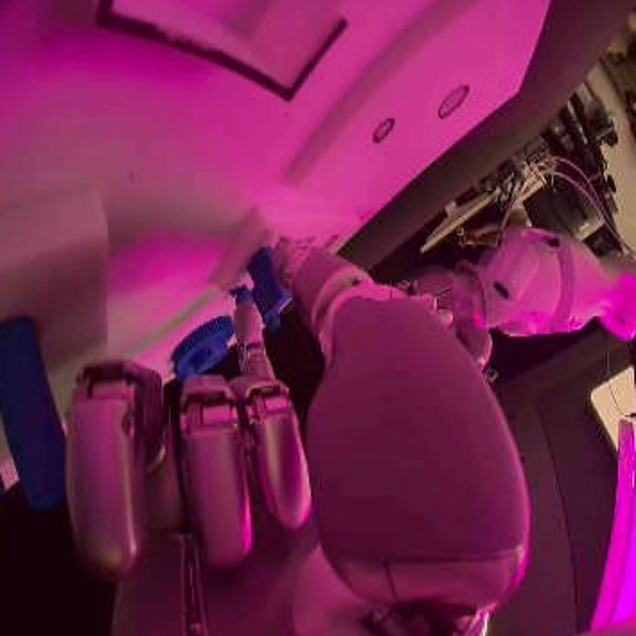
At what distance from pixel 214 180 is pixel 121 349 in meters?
0.09

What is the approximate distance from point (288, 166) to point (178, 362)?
0.15 metres

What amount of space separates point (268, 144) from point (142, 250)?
5.5 cm

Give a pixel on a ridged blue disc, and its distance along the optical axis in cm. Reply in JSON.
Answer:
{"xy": [209, 345], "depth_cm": 18.8}

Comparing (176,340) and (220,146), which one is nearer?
(220,146)

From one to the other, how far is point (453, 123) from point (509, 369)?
301.2 cm

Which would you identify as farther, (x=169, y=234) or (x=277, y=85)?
(x=169, y=234)

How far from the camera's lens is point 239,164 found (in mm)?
78

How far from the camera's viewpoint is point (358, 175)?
5.13 inches

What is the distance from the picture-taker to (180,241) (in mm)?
88

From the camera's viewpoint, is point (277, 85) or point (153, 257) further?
point (153, 257)

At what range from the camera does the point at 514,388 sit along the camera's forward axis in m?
2.08

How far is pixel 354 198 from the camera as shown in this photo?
0.520 feet

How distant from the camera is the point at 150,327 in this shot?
0.12 meters

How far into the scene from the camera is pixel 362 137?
97 mm

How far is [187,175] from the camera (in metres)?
0.07

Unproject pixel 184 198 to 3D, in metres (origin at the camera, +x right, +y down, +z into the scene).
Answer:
(-0.045, -0.033, 0.072)

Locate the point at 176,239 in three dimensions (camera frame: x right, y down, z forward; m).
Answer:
(-0.055, -0.026, 0.086)

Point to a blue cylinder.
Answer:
(26, 412)
